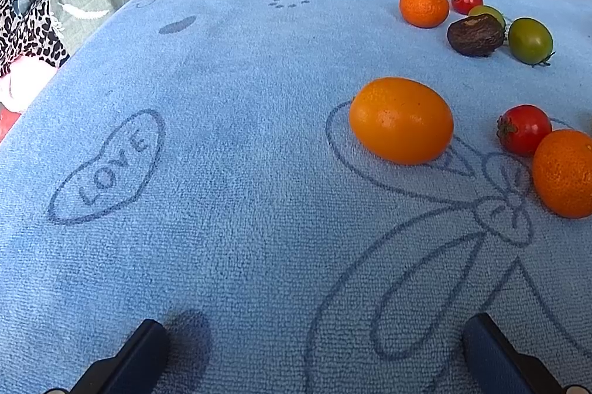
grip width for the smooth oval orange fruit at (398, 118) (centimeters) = 4
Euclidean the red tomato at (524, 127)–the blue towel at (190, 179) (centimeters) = 15
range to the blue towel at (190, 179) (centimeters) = 15
